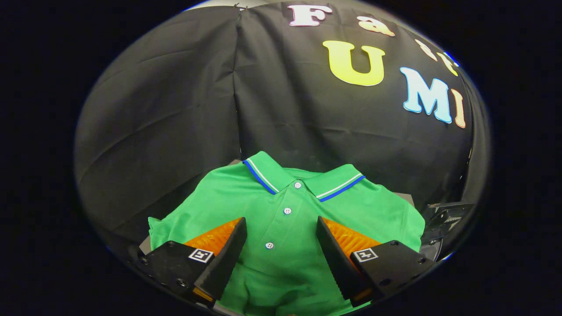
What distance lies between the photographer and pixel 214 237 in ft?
0.30

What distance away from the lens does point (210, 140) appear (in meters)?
0.56

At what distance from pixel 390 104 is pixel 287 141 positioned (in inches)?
23.55

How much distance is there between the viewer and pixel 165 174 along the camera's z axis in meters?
0.40

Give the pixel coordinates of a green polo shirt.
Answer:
(281, 228)

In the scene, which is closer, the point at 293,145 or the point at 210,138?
the point at 210,138

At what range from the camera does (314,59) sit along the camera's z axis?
0.48m

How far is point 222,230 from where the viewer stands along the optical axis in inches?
4.23

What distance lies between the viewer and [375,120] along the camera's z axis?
56.7 cm

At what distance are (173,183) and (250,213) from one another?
503mm

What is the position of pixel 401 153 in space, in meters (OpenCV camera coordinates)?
(0.635, -0.045, 0.569)

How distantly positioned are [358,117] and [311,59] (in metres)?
0.40

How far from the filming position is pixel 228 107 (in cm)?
56.8

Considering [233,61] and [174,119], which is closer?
[174,119]

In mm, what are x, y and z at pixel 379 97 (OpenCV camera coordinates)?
(457, -353, 503)

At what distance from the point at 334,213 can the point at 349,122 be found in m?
0.60

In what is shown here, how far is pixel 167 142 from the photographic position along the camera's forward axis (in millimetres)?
386

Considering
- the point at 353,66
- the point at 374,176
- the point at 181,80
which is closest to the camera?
the point at 181,80
